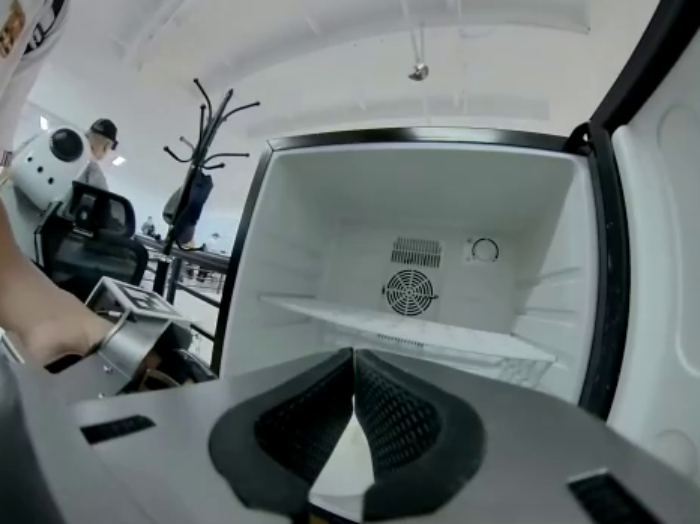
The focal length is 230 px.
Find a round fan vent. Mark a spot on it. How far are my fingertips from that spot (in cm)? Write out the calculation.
Where the fingertips would meet: at (335, 341), depth ~ 10.7 cm
Round fan vent: at (407, 292), depth ~ 41.0 cm
Ahead = object depth - fingertip depth = 41.0 - 10.7 = 30.3 cm
Right of the fingertips ~ 11.5 cm
Down from the fingertips ~ 5.4 cm
Total distance = sqrt(ahead**2 + right**2 + down**2) = sqrt(30.3**2 + 11.5**2 + 5.4**2) = 32.9 cm
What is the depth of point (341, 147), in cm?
30.7
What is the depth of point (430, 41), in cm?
221.9
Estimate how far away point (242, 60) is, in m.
2.68
